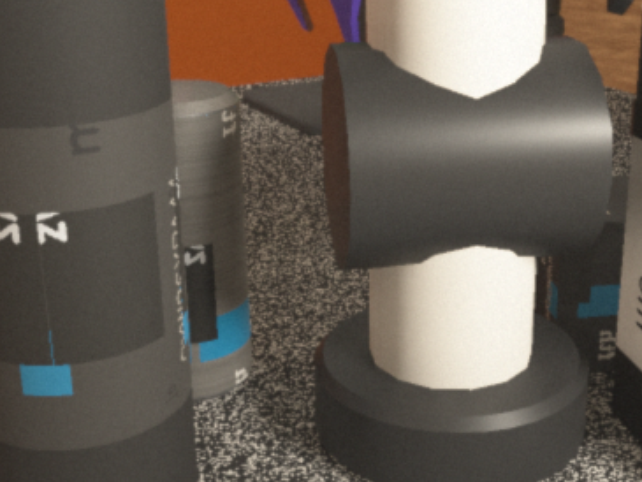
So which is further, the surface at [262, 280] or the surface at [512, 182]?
surface at [262, 280]
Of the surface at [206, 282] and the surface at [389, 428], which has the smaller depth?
surface at [389, 428]
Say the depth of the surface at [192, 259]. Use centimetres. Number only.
41.5
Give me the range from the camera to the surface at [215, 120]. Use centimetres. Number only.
40.0
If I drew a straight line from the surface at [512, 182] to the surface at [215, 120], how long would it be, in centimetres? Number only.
12.8
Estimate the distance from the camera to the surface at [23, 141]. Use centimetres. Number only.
30.0
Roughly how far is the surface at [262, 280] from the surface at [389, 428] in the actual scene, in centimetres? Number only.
21.4
